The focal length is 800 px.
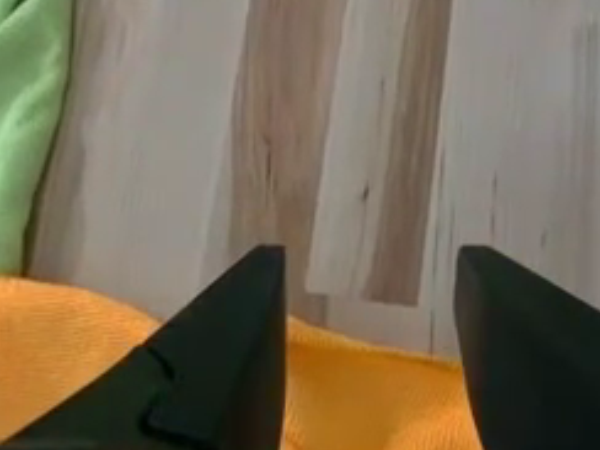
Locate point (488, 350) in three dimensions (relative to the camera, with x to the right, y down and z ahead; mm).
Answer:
(22, 14, 93)

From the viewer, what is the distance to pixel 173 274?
0.328 meters

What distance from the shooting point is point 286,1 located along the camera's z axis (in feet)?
1.104

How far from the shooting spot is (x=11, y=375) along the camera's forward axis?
0.308 metres

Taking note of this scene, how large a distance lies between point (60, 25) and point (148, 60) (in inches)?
1.85

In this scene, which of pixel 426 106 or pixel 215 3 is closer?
pixel 426 106

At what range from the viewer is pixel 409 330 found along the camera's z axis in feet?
0.976

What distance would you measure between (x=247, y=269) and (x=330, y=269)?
0.700 ft

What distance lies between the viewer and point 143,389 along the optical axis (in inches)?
2.66

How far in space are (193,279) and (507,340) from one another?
24.7 cm

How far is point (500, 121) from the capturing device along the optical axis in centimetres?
30.1

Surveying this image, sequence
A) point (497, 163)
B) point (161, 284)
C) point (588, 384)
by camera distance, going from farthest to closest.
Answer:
point (161, 284)
point (497, 163)
point (588, 384)

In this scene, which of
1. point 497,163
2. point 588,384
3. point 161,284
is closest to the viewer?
point 588,384

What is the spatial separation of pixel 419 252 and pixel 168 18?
154mm

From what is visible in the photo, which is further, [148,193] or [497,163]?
[148,193]

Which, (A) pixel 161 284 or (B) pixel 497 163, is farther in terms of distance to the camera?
(A) pixel 161 284

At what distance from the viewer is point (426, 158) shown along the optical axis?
0.307 meters

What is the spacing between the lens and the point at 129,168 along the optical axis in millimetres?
343

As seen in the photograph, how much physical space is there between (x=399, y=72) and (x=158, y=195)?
112 mm

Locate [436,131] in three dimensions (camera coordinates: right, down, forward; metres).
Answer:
(0.053, -0.037, 0.307)

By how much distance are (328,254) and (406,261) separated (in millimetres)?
31

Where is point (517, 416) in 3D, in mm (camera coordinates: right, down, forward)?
(23, 20, 86)

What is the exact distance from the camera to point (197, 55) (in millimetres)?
344
